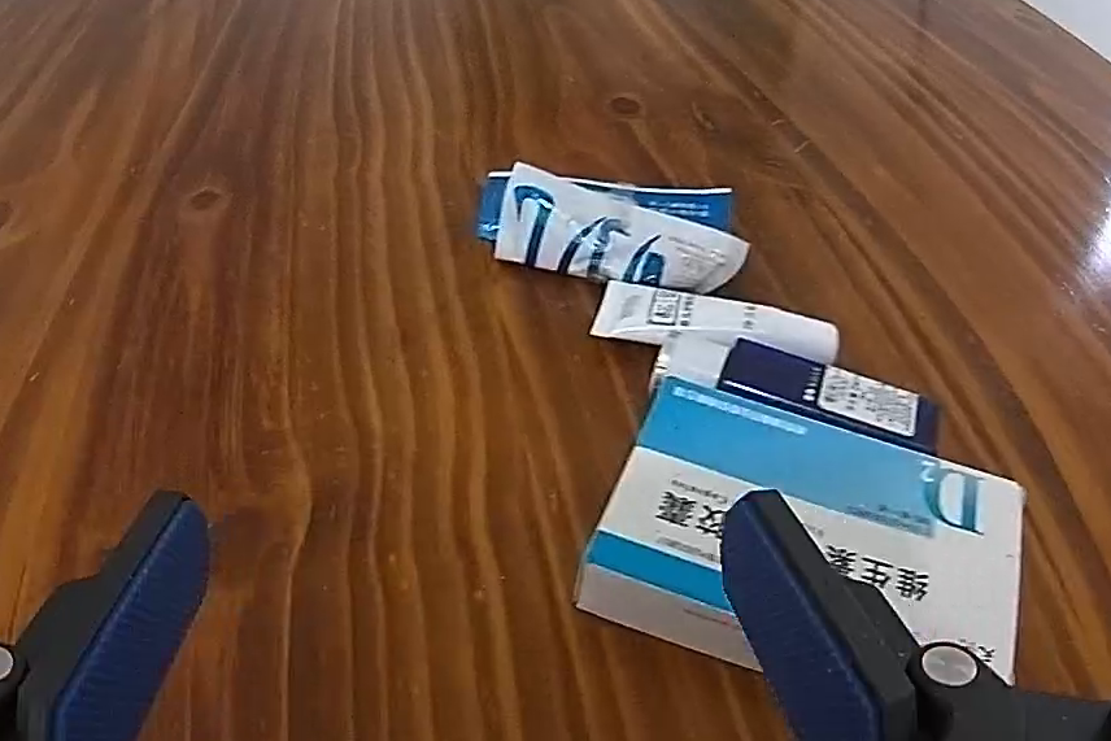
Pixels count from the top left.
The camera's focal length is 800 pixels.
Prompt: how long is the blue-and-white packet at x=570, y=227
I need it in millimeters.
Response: 82 millimeters

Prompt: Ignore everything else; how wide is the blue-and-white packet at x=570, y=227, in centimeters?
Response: 2.8 centimeters

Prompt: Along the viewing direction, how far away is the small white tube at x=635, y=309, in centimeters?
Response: 25.4 centimeters

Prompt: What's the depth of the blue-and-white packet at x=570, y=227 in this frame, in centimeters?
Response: 27.2 centimeters

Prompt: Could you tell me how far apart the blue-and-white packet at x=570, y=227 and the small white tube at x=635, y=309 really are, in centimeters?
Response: 3.8 centimeters

